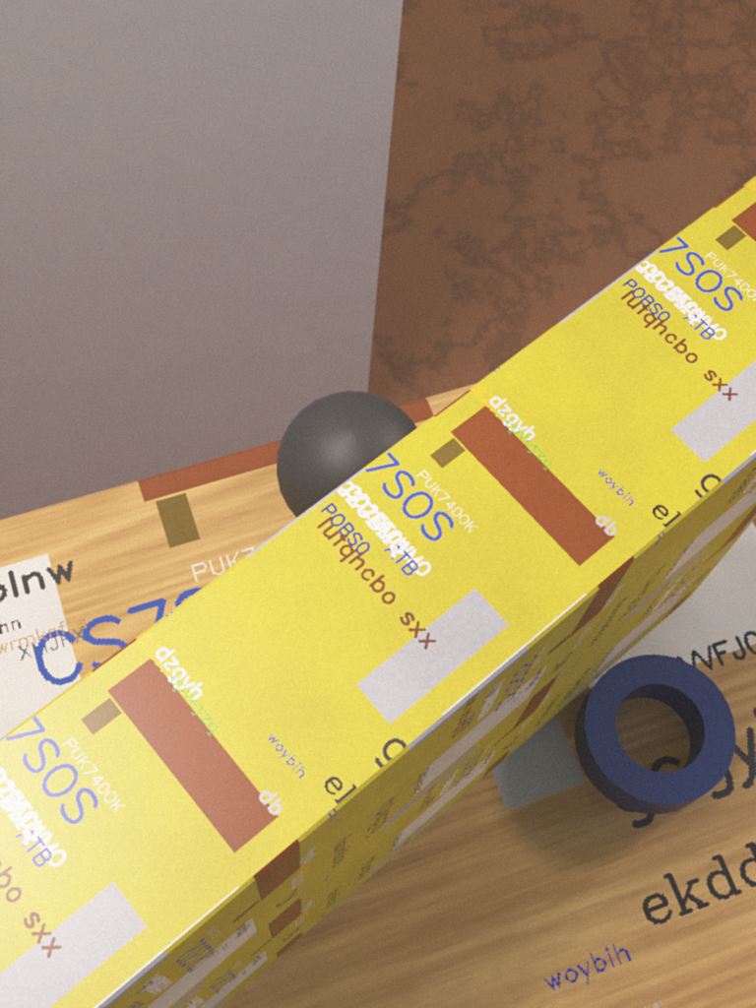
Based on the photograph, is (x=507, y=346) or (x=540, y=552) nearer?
(x=540, y=552)

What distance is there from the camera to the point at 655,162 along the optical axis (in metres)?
1.453

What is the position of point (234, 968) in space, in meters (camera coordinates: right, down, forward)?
(-0.040, 0.128, 0.346)

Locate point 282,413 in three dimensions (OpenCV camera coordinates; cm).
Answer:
(-9.2, -8.6, 119.5)

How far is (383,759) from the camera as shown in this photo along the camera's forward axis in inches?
9.87

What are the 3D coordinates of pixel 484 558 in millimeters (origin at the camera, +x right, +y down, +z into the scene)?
(23, 12, 269)

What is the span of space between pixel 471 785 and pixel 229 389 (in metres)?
0.730

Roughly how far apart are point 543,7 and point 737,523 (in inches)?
51.88

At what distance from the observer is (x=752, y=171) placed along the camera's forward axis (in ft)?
4.774

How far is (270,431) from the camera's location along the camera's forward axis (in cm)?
121.9

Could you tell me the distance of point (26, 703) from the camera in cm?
45.5

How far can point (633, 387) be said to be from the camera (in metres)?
0.289

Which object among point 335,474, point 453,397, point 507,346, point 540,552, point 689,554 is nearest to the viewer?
point 540,552

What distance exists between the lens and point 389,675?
258 mm

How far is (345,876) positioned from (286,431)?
0.166 meters

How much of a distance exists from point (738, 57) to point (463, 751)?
55.34 inches

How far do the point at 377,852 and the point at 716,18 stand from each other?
1428 millimetres

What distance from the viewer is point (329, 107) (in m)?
0.830

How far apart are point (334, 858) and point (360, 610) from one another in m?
0.081

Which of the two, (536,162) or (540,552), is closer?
(540,552)

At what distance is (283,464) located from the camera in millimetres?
455

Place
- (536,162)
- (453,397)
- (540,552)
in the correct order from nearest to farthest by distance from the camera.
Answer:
(540,552) → (453,397) → (536,162)
